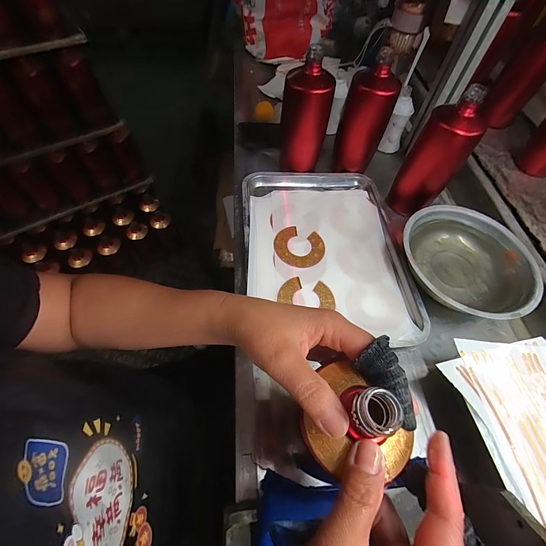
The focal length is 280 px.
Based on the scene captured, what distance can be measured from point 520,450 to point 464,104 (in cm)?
43.8

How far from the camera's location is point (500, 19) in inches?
16.60

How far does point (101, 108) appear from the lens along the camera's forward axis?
0.90 metres

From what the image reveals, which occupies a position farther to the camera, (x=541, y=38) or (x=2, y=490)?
(x=541, y=38)

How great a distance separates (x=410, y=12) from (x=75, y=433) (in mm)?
814

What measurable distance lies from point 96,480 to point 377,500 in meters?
0.20

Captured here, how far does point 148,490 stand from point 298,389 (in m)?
0.22

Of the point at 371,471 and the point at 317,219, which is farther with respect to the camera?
the point at 317,219

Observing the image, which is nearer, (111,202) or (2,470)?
(2,470)

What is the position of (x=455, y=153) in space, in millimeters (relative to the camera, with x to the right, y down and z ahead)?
(280, -184, 431)

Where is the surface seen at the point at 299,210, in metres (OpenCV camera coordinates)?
(0.050, -0.116, 0.517)

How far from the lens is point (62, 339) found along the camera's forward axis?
284 millimetres

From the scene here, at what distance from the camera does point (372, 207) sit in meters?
0.52

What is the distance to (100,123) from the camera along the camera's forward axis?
2.932 feet

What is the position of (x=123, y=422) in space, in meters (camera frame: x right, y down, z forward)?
(-0.143, 0.143, 0.270)

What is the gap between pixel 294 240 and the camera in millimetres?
478

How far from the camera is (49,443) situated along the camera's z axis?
7.37 inches

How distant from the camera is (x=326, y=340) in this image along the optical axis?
206 millimetres

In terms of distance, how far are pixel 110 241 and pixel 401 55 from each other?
41.27 inches

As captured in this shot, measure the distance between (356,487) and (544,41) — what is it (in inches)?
33.85

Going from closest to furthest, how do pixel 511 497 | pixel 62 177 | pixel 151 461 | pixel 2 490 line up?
pixel 2 490 → pixel 511 497 → pixel 151 461 → pixel 62 177

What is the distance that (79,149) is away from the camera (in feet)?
2.95

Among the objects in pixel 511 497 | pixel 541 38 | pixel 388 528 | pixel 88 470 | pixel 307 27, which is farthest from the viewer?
pixel 307 27
